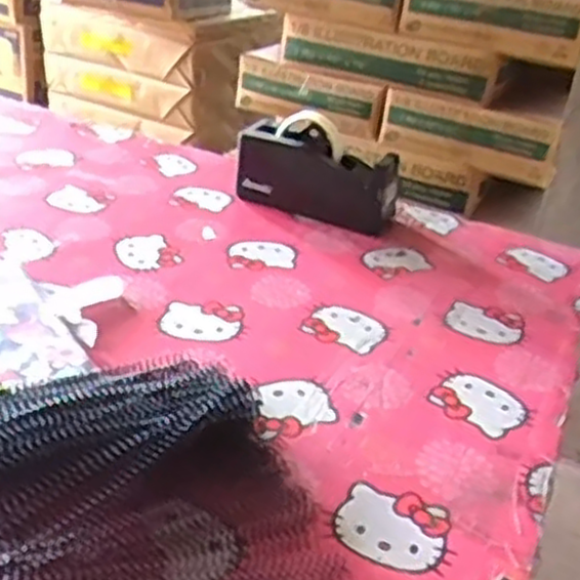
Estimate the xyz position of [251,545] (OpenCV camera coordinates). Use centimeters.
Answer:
(-2.6, 17.3, 54.2)

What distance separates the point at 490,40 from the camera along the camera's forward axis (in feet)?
5.900

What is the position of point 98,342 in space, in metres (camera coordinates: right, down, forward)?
(-0.175, 0.048, 0.723)

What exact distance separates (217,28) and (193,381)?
1860 mm

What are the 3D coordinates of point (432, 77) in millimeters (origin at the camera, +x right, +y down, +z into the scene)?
(332, -494, 1847)

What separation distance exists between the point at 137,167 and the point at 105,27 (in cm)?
133.4

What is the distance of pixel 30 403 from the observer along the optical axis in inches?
23.60

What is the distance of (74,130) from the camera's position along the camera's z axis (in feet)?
3.944

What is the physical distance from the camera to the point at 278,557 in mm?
533

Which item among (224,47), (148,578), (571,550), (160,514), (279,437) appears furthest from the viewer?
(224,47)

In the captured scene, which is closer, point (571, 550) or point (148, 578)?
point (148, 578)

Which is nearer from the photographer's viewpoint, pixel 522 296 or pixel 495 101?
pixel 522 296

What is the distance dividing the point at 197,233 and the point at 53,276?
0.193m

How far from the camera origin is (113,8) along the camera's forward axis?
2150mm

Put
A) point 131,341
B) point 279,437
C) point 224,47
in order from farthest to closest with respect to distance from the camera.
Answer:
1. point 224,47
2. point 131,341
3. point 279,437

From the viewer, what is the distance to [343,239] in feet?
3.183

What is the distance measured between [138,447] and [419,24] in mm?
1485

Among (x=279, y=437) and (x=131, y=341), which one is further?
(x=131, y=341)

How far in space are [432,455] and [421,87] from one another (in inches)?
53.79

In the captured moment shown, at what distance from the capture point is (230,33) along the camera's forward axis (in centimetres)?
233.4

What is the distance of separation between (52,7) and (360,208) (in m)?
1.716

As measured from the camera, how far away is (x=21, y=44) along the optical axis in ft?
8.086

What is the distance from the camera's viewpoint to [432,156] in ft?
6.182
